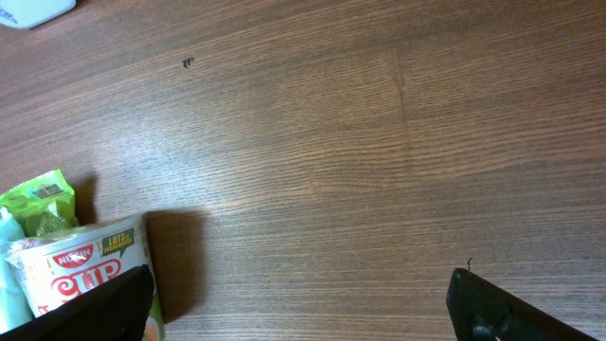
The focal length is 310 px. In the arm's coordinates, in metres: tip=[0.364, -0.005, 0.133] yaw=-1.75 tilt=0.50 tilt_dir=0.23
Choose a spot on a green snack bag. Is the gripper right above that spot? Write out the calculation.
Green snack bag: pixel (39, 202)
Spot straight below the gripper: (341, 220)
Offset right in the picture: about -0.280 m
Offset up in the picture: about 0.008 m
Picture right, in the arm's axes = (cos(yaw), sin(yaw)) = (cos(-1.75), sin(-1.75)) = (-0.178, -0.984)
Picture up, in the arm's axes = (-sin(yaw), cos(yaw)) = (0.984, -0.178)
Move = offset right * picture right + offset up * picture up = -0.280 * (-0.178, -0.984) + 0.008 * (0.984, -0.178) = (0.058, 0.274) m
Target = tip + move = (0.364, -0.005) + (0.058, 0.274) = (0.422, 0.269) m
Length of the move = sqrt(0.058^2 + 0.274^2) = 0.280 m
Lined up (within 0.02 m)? 0.280 >= 0.02, so no
